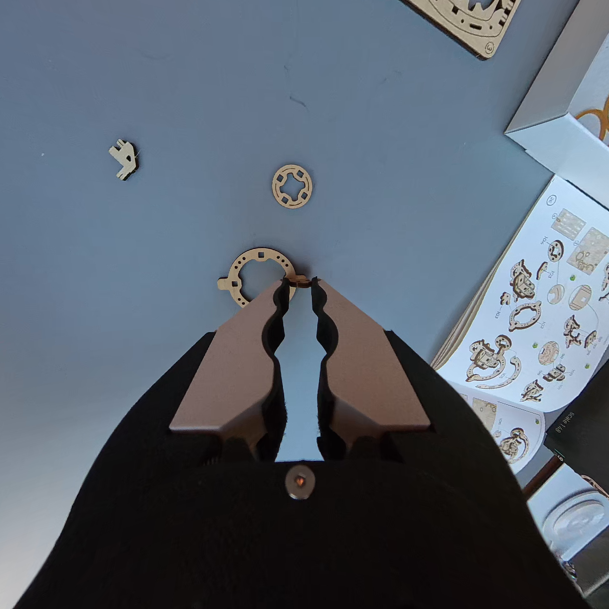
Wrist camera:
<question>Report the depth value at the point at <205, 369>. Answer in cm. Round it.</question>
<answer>About 8 cm.</answer>
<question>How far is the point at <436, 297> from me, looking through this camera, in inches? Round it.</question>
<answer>About 7 in.</answer>
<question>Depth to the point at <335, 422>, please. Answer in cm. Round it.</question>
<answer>About 7 cm.</answer>
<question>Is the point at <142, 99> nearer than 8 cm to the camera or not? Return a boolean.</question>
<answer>False</answer>
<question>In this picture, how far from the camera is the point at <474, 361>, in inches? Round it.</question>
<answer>About 7 in.</answer>
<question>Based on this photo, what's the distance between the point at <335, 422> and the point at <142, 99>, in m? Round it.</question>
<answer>About 0.16 m.</answer>
